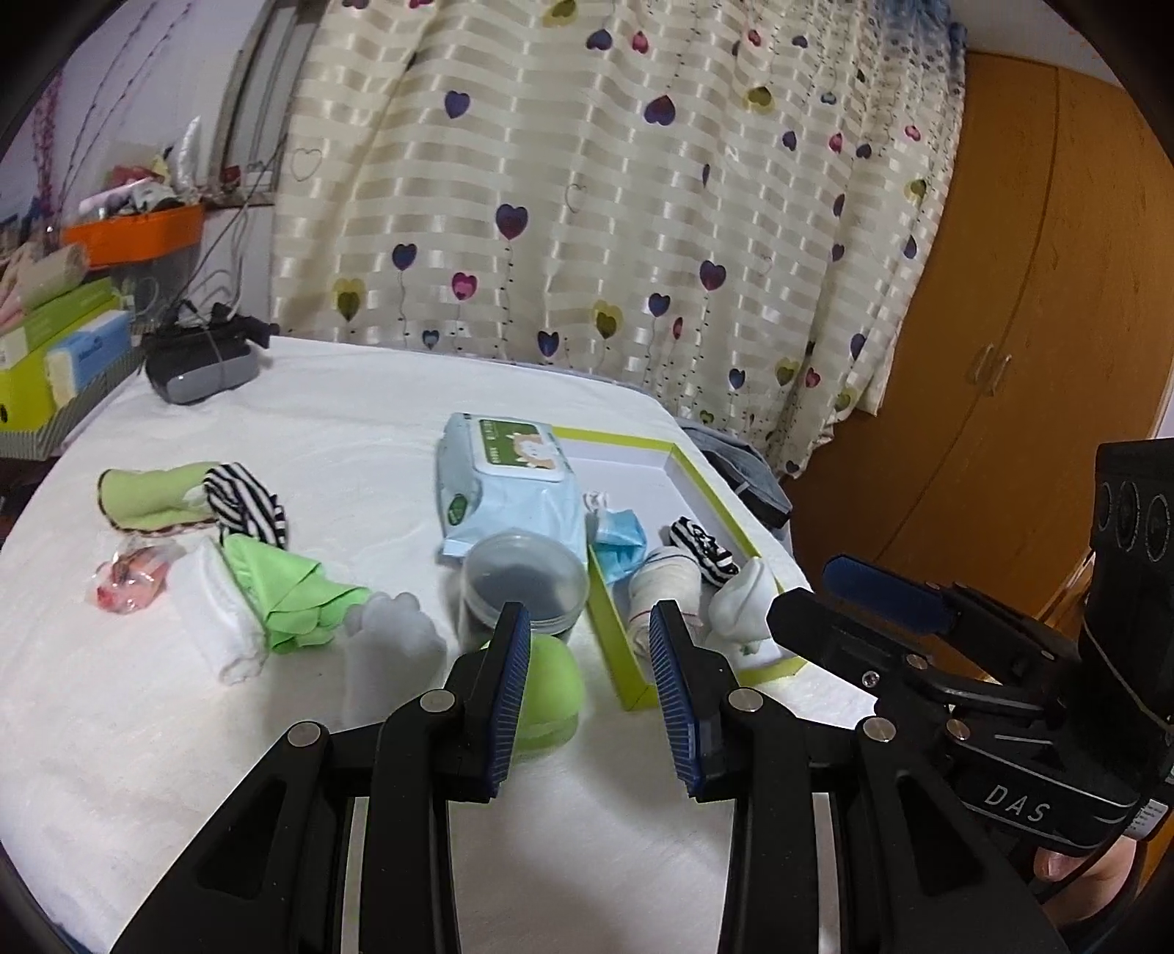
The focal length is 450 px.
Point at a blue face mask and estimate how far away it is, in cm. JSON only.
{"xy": [621, 544], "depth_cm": 30.6}
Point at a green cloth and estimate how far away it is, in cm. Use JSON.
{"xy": [299, 607], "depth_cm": 21.8}
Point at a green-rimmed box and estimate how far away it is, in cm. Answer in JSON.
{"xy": [646, 475], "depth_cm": 48.3}
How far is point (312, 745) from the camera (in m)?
0.061
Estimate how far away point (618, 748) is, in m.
0.230
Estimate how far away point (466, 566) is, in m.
0.234
